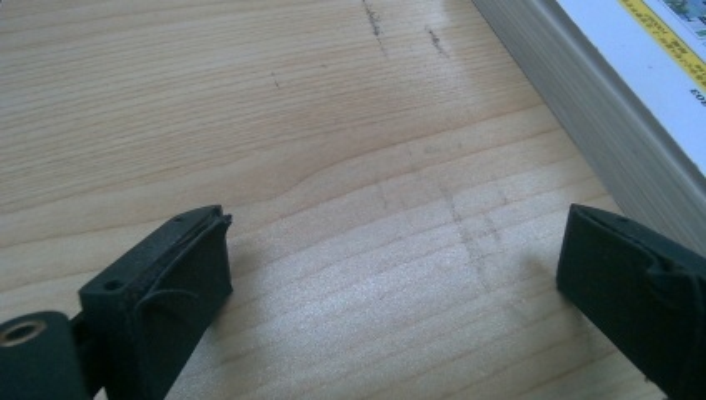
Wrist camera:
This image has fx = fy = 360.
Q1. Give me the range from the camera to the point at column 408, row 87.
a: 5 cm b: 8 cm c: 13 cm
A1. c

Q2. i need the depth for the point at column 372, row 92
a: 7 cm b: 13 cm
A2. b

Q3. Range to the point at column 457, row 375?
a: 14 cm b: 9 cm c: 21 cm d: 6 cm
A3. b

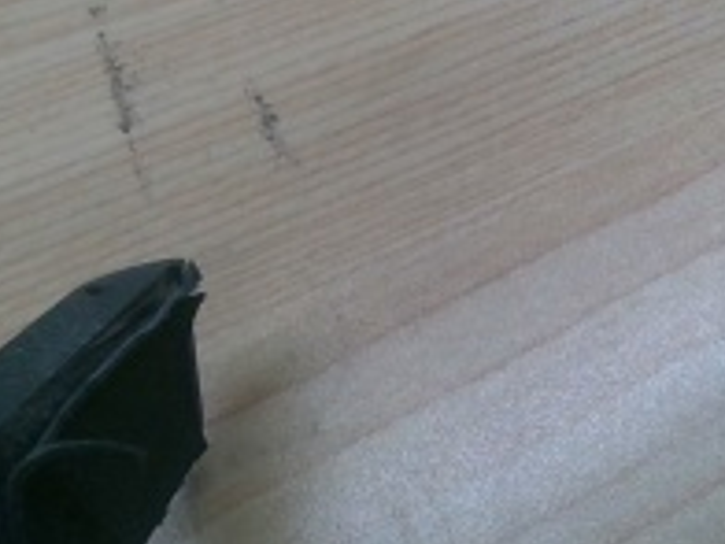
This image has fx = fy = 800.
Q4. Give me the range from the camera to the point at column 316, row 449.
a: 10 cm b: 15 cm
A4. a

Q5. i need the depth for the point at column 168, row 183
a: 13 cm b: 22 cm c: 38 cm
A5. a

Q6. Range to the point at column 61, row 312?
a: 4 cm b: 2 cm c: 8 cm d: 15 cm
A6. c

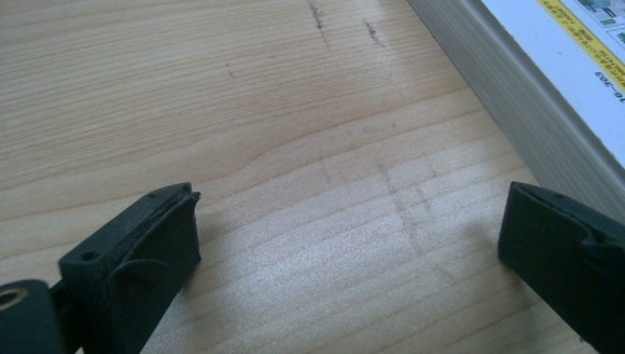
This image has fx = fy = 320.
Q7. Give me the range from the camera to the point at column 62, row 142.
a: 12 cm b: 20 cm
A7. a

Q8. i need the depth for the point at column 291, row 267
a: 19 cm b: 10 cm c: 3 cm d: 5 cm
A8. b

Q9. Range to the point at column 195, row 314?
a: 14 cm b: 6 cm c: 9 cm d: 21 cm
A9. c

